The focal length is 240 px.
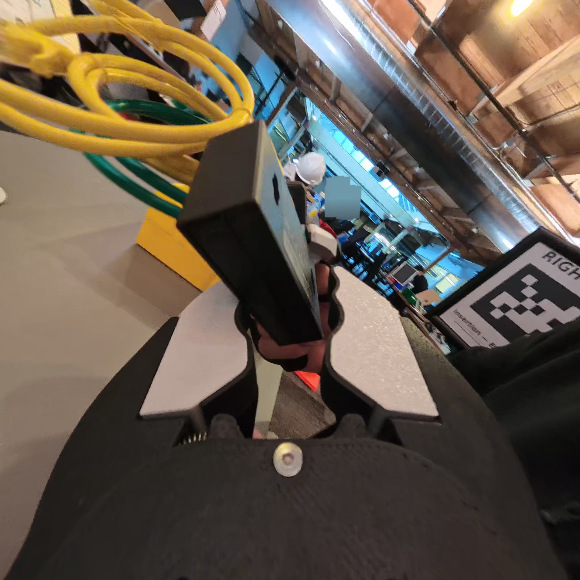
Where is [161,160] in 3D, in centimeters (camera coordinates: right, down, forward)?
(-4.8, -4.9, 9.2)

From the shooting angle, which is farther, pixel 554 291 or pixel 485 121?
pixel 485 121

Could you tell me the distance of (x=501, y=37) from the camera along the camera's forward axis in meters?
2.646

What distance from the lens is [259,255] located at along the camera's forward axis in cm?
7.7

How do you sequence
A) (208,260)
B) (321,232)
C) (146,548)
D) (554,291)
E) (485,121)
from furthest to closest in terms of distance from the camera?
1. (485,121)
2. (554,291)
3. (321,232)
4. (208,260)
5. (146,548)

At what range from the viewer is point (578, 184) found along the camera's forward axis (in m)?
3.257

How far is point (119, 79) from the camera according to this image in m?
0.103

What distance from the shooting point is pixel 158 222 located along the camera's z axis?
37.2 centimetres

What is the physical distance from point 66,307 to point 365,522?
31.8 centimetres

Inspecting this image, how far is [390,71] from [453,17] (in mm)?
731

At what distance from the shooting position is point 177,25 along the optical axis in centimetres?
207.8

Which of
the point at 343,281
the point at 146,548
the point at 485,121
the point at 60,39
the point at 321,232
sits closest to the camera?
the point at 146,548

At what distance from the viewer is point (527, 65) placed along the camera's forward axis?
8.933 feet

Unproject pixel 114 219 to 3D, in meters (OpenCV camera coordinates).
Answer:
(-0.290, -0.117, 0.405)

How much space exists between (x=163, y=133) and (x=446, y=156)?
4.808m

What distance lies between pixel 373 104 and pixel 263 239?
4.875 m

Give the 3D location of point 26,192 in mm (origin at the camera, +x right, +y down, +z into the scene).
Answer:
(-345, -129, 320)

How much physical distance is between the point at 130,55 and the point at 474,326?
275.0cm

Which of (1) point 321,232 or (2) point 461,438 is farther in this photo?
(1) point 321,232

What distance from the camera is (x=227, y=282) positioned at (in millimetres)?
85

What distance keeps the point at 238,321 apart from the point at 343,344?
0.039 meters

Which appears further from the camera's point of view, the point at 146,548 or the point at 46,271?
the point at 46,271

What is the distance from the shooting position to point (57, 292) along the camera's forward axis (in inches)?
10.01
